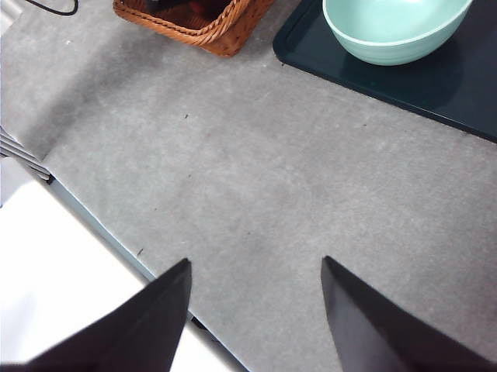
Distance check: which is farther from the gripper's fingertips, the teal bowl at pixel (387, 32) or the dark rectangular tray at pixel (447, 87)?
The teal bowl
Which side of the wicker basket at pixel (223, 35) are the gripper jaws on in the image, right or left?
Right
